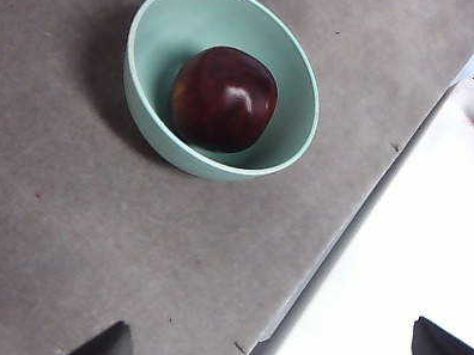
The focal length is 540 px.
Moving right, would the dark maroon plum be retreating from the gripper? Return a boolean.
false
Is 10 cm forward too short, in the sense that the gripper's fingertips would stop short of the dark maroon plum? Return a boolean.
true
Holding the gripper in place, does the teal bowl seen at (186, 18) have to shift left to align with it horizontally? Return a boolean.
false
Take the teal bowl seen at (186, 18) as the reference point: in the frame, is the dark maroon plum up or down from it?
down
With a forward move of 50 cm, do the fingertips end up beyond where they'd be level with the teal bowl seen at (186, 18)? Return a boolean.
true
